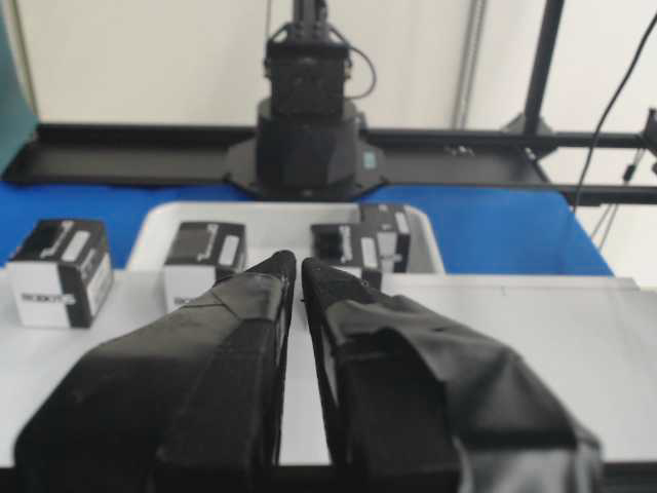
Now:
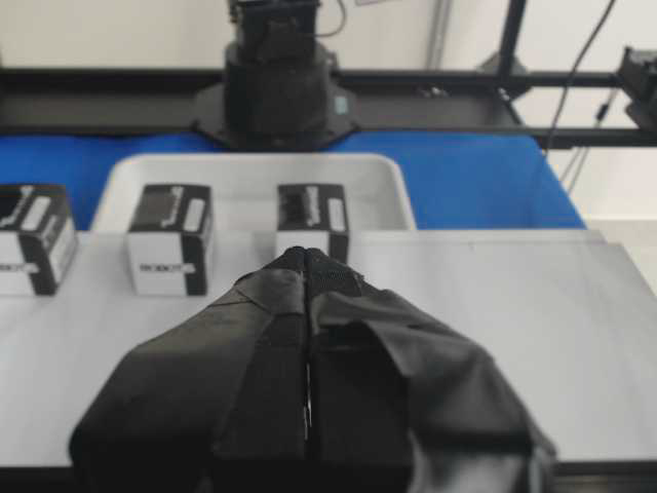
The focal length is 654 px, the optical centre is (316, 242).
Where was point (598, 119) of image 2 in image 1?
[626, 178]
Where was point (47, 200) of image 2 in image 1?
[87, 234]
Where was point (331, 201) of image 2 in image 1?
[363, 240]
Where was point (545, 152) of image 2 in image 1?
[574, 209]
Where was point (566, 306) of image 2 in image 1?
[601, 350]
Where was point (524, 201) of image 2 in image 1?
[553, 254]
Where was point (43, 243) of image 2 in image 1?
[82, 275]
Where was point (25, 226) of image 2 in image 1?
[65, 257]
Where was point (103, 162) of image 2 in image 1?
[137, 211]
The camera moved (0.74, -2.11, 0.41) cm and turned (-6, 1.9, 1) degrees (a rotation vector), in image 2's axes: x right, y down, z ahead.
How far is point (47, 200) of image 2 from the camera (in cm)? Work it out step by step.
In image 1: (87, 234)
Lens distortion: small
Without the rotation = (87, 234) rotated by (6, -1.9, -1) degrees = (60, 169)
Disparity in y = 169 - 200 = -31 px
Pixels from centre = 169 - 242 = -73 px
Depth = (focal length * move down - pixels from centre * move ahead) / disparity = (654 * (-2.11) - (-73) * 0.41) / (-31) = (-1379.94 - (-29.93)) / (-31) = -1350.01 / (-31) = 43.5 cm
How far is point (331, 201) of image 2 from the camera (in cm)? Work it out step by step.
In image 1: (363, 240)
Lens distortion: small
Without the rotation = (363, 240) rotated by (6, -1.9, -1) degrees = (341, 171)
Disparity in y = 171 - 201 = -30 px
Pixels from centre = 171 - 242 = -71 px
Depth = (focal length * move down - pixels from centre * move ahead) / disparity = (654 * (-2.11) - (-71) * 0.41) / (-30) = (-1379.94 - (-29.11)) / (-30) = -1350.83 / (-30) = 45.0 cm
